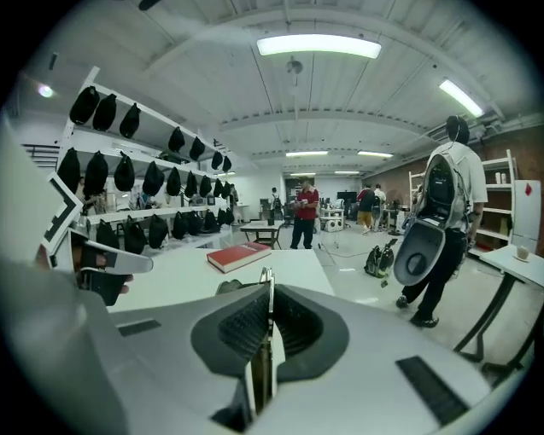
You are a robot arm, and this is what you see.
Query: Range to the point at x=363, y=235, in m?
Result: 3.376
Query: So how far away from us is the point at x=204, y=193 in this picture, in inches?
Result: 56.6
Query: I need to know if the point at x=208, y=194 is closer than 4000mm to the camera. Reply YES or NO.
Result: YES
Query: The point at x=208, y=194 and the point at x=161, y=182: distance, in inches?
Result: 40.1
